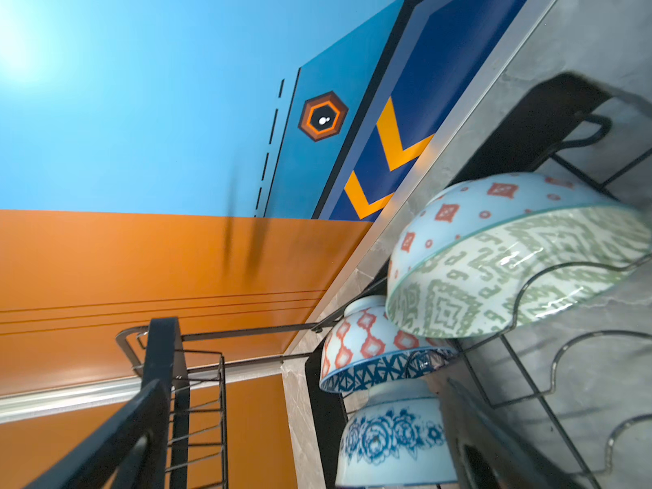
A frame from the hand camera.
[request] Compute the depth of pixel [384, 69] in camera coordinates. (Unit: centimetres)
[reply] about 24 cm
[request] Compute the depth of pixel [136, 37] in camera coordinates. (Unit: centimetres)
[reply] about 17 cm
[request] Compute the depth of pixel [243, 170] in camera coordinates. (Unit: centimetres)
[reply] about 28 cm
